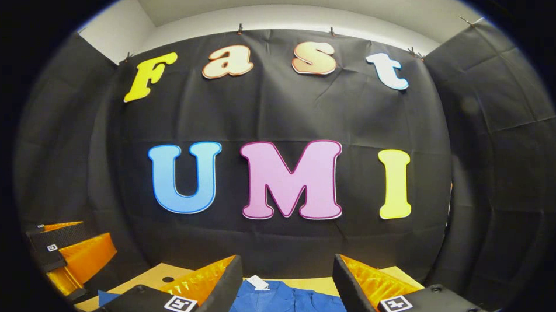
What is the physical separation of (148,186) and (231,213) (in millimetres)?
402

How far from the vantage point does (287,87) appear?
731mm

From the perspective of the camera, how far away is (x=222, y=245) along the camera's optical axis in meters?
0.62

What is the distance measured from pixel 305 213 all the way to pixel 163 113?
0.77 m

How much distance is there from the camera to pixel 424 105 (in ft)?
2.37

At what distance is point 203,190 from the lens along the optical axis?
64.7 centimetres

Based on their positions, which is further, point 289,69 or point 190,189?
point 289,69

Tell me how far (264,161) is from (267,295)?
21.62 inches

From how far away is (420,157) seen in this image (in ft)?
2.17

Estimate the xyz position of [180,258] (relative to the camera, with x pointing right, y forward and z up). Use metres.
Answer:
(-0.447, 0.630, -0.500)

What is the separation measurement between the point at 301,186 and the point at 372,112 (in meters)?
0.47

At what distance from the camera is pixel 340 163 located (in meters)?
0.66

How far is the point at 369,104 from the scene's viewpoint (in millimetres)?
722

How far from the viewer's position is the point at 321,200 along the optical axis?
62.2 centimetres

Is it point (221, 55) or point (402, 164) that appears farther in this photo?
point (221, 55)

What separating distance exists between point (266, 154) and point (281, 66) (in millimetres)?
475

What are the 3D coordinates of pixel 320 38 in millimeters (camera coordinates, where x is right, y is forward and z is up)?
(220, 823, 751)

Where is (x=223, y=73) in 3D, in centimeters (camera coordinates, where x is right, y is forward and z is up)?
(-24.8, 75.5, 43.2)

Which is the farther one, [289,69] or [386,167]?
[289,69]

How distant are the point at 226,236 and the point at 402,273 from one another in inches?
30.04

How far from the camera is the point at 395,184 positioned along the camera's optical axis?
2.082 feet
